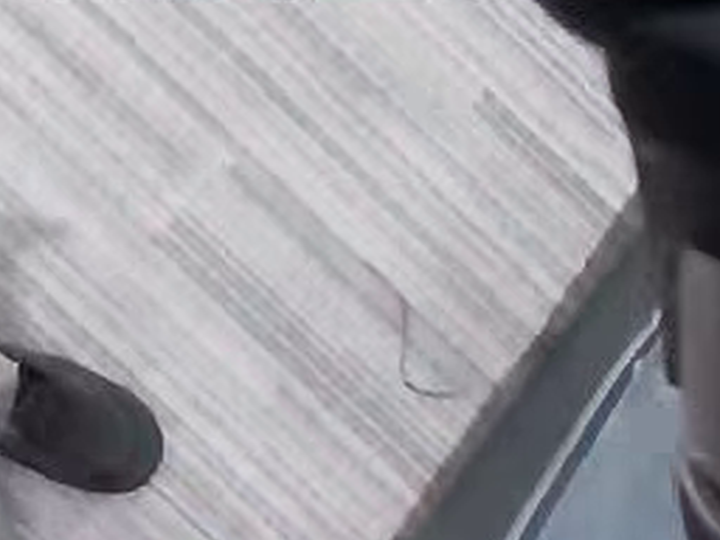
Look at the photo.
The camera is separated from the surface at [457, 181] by seventy centimetres.
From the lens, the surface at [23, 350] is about fifty-six centimetres away.
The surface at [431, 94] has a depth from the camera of seventy centimetres.
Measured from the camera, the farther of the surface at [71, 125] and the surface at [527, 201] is the surface at [527, 201].
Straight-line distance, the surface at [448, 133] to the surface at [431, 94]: four centimetres.
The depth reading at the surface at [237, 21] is sixty-five centimetres.
